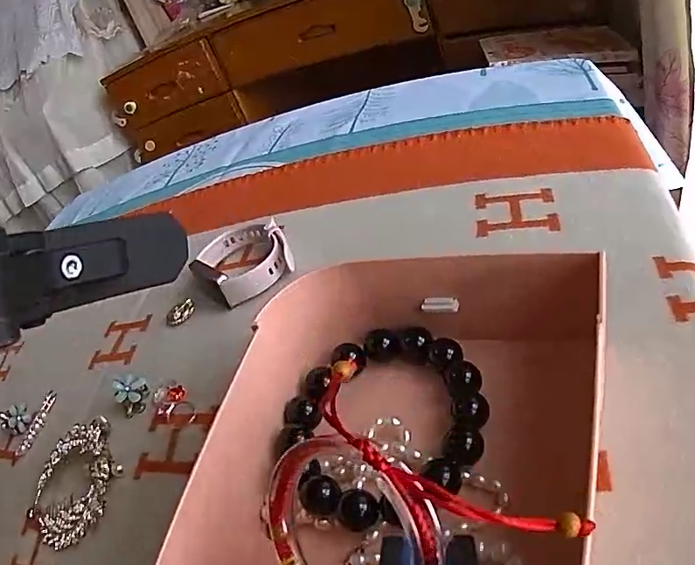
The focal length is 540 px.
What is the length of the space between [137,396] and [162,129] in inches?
48.03

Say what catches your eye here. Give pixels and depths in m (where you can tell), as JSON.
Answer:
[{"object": "black bead bracelet", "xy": [465, 412]}, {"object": "red cord", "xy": [508, 521]}, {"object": "pink box", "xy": [590, 368]}, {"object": "rhinestone brooch", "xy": [74, 483], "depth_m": 0.257}, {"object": "red bangle", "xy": [290, 554]}]

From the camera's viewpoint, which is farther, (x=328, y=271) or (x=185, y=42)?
(x=185, y=42)

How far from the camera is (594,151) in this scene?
316 mm

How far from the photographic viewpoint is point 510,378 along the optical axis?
0.201 metres

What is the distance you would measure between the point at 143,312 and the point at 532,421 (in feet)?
0.901

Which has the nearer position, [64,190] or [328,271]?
[328,271]

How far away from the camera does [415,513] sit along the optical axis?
11.8 centimetres

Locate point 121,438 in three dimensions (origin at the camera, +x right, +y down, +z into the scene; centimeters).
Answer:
(-12.7, 7.9, 26.8)

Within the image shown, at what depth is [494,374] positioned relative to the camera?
20.5 centimetres

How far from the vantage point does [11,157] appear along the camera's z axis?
4.412 feet

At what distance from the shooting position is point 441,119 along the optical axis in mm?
422

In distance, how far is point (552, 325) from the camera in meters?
0.200

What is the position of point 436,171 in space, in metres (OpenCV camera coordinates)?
(0.057, -0.076, 0.353)

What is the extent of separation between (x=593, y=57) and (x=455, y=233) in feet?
2.118

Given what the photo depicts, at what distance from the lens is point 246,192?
1.417 feet

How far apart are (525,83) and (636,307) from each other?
0.300 m

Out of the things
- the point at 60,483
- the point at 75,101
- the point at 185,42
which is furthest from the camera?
the point at 75,101
